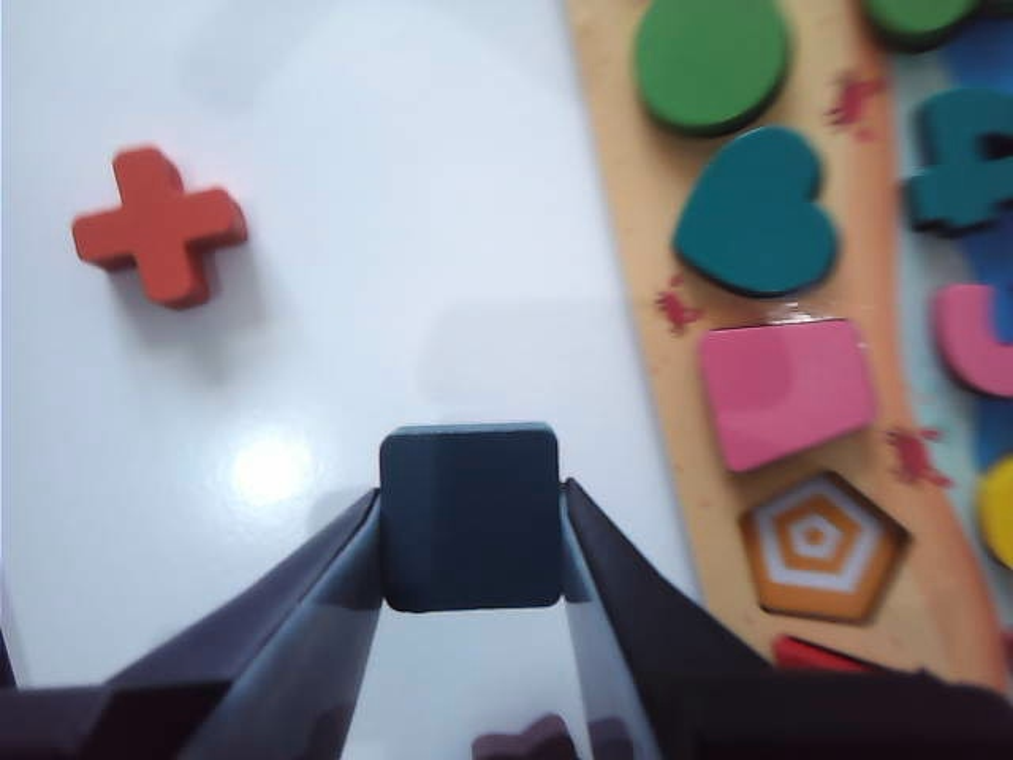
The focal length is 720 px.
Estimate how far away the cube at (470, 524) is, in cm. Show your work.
True span ≈ 3.0 cm
Edges: (467, 424), (473, 609)
Apparent span = sqrt((473 - 467)^2 + (609 - 424)^2) = 185 px
Depth = focal length * true span / apparent span = 720 * 3.0 / 185 = 11.7 cm
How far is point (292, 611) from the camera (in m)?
0.079
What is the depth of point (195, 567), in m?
0.185
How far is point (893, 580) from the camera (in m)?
0.180
